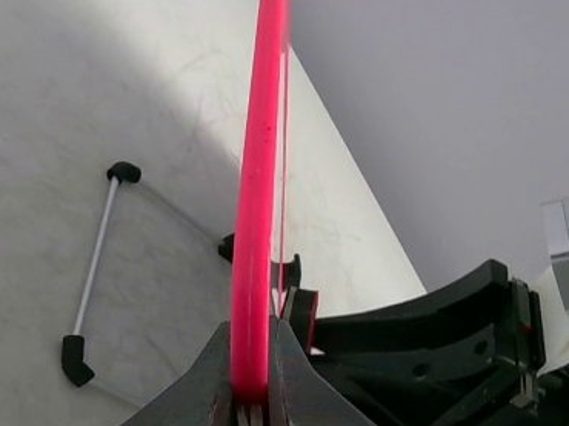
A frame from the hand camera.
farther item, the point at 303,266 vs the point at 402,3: The point at 402,3.
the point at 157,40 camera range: 512 mm.
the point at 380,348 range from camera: 343 mm.
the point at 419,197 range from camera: 838 mm.
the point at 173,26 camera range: 547 mm.
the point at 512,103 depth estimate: 769 mm.
